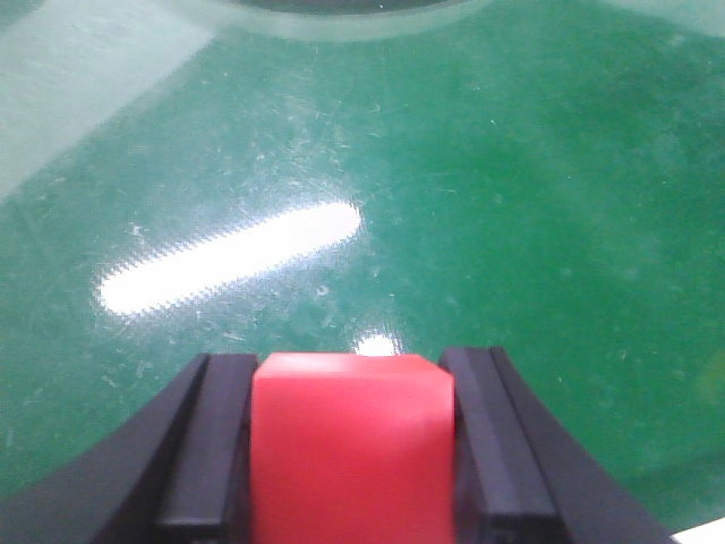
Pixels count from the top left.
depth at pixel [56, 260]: 399 mm
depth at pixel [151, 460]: 75 mm
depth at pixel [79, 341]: 364 mm
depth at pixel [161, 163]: 448 mm
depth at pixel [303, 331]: 367 mm
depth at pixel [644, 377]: 345 mm
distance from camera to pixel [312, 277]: 390 mm
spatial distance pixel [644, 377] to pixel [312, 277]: 219 mm
